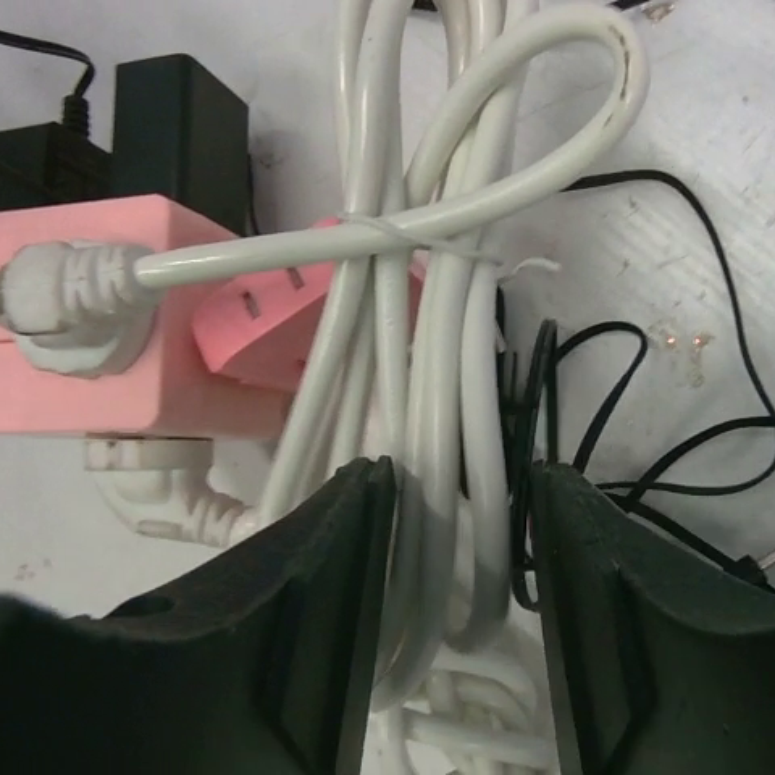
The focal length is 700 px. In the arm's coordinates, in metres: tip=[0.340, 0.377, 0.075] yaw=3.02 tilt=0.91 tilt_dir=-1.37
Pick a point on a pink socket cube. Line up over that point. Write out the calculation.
Pink socket cube: pixel (167, 399)
Going straight down, the gripper lands at: (458, 472)
Offset right in the picture ≈ -0.071 m
Offset up in the picture ≈ 0.014 m
Picture right, in the arm's axes = (cos(yaw), sin(yaw)) = (cos(3.02), sin(3.02)) = (-0.993, 0.121)
Picture up, in the arm's axes = (-sin(yaw), cos(yaw)) = (-0.121, -0.993)
Move = offset right × picture right + offset up × picture up = -0.071 × (-0.993, 0.121) + 0.014 × (-0.121, -0.993) = (0.069, -0.022) m
New position = tip + move = (0.340, 0.377) + (0.069, -0.022) = (0.409, 0.355) m
Distance to move = √(0.069² + (-0.022)²) = 0.072 m
Lined up before moving (within 0.02 m)? 0.072 ≥ 0.02, so no
